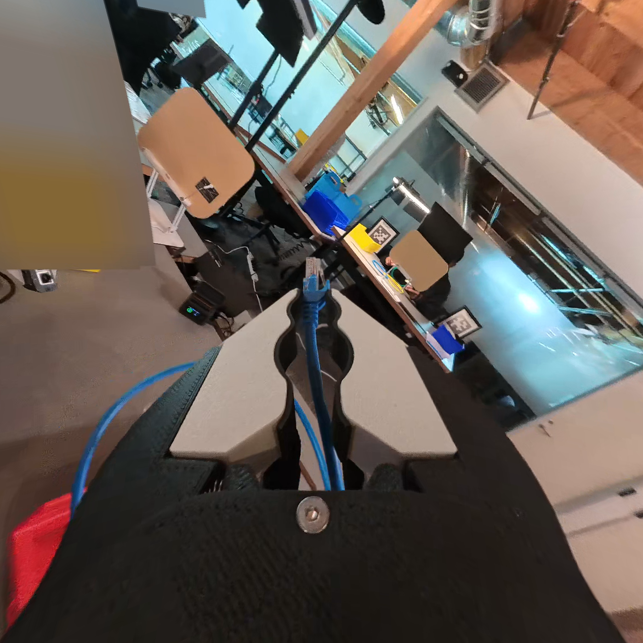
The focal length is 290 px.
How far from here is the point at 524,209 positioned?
337.8 cm

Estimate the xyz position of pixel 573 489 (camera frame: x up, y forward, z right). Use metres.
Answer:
(-1.940, 3.394, 2.903)

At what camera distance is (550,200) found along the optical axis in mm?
3183

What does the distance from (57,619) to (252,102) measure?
5773 mm

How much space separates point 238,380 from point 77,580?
1.85 inches

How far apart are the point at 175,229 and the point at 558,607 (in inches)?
41.60

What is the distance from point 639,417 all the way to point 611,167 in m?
2.60

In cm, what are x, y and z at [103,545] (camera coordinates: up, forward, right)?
(-3.9, 5.0, -3.8)

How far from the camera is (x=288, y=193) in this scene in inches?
83.26

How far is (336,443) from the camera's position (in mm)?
80

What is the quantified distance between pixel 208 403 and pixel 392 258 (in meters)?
1.89

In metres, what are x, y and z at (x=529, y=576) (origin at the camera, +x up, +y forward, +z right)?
(-0.039, 0.045, 0.032)

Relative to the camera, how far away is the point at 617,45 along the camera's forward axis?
250.2cm

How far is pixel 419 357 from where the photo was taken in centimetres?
9.2

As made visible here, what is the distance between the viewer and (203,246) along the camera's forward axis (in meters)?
1.03

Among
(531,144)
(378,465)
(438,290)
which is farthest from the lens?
(531,144)

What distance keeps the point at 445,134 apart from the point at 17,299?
447.3 centimetres

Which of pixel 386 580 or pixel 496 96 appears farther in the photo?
pixel 496 96

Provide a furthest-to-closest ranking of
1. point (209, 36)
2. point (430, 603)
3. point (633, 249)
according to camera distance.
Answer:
point (209, 36) → point (633, 249) → point (430, 603)

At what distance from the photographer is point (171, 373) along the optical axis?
58.8 cm

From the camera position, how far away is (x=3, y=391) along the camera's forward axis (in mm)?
409

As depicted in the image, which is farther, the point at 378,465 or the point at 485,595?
the point at 378,465

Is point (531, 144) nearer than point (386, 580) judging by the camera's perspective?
No
